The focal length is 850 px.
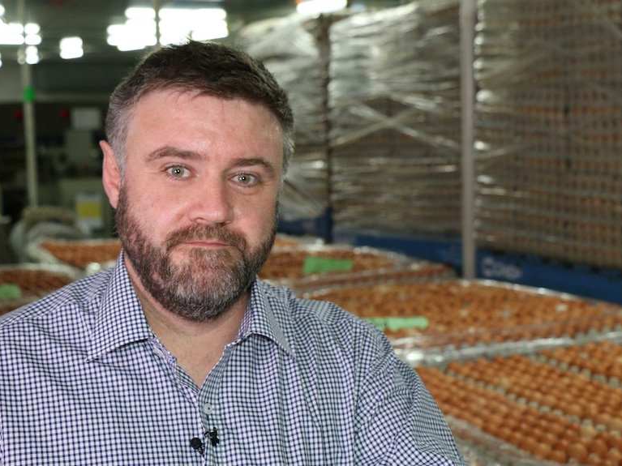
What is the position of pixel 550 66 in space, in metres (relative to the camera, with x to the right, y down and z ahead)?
(1.17, -0.82, 4.15)

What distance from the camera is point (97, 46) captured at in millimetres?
13761

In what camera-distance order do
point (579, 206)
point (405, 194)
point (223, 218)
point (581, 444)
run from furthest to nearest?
point (405, 194), point (579, 206), point (581, 444), point (223, 218)

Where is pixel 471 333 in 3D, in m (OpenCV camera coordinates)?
(0.66, 0.42, 3.51)

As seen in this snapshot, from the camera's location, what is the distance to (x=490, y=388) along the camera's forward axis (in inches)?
120

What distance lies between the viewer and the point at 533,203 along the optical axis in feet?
14.4

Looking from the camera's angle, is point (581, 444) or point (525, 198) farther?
point (525, 198)

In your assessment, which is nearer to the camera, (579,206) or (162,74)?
(162,74)

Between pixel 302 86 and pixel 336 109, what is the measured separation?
475 millimetres

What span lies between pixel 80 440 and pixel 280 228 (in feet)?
18.6

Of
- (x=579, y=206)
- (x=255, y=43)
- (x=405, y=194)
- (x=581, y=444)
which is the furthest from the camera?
(x=255, y=43)

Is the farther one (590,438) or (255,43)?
(255,43)

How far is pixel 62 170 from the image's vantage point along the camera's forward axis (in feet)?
30.2

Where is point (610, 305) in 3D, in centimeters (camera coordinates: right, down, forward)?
(136, 33, 386)

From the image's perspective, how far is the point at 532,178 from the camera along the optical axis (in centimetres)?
438

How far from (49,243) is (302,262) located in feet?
7.15

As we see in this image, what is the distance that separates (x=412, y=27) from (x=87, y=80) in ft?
37.6

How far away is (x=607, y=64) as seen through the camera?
379 centimetres

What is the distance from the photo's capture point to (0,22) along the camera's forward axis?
10.8m

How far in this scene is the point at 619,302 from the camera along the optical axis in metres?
3.96

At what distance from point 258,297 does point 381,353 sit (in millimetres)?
289

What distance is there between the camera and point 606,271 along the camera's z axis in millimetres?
4054

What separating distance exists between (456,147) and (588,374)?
82.2 inches
